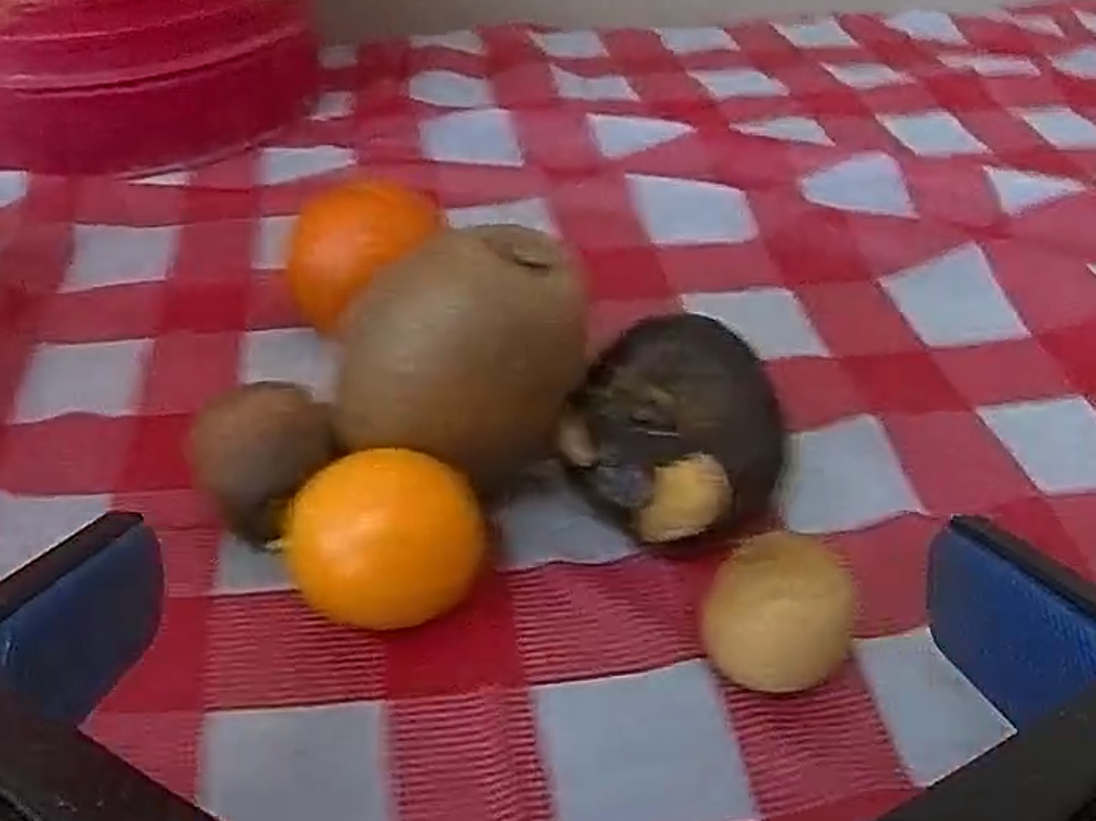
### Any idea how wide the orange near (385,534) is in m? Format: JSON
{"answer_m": 0.034}

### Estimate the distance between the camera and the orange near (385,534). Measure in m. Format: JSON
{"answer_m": 0.184}

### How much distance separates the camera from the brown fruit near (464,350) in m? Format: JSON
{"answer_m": 0.203}

